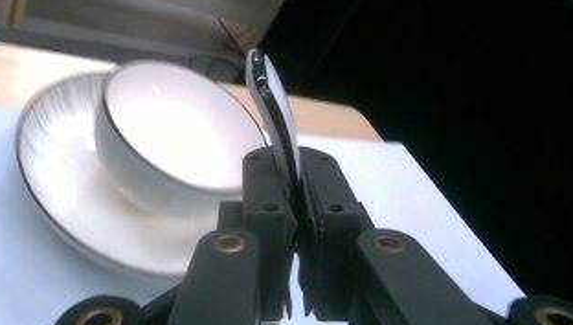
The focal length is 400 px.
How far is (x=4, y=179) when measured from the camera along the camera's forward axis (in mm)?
227

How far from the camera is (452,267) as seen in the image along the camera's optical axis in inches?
19.38

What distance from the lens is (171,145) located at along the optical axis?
276mm

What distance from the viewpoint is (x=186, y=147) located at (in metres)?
0.29

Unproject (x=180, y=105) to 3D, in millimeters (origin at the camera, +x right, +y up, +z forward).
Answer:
(-79, 42, 290)

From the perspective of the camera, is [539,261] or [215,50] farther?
[215,50]

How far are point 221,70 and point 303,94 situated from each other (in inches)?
20.94

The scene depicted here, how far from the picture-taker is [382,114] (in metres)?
1.50

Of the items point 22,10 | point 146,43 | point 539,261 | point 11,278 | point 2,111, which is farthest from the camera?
point 146,43

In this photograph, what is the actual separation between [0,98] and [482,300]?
0.53 m

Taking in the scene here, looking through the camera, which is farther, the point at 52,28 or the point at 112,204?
the point at 52,28

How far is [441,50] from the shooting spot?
4.437 ft

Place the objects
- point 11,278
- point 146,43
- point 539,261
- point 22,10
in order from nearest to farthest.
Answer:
point 11,278, point 539,261, point 22,10, point 146,43

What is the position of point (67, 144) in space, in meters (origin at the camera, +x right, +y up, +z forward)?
(-0.151, 0.013, 0.260)

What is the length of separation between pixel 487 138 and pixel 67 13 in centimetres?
159.1

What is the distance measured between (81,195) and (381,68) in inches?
54.58

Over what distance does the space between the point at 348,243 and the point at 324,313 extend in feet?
0.05

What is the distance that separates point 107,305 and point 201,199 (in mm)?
167

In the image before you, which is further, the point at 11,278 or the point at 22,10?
the point at 22,10

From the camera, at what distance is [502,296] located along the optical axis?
0.52 m

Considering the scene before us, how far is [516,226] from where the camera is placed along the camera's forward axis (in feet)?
3.80

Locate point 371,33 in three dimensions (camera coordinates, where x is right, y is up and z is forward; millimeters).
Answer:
(314, 480, 1514)

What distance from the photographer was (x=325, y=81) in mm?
1647
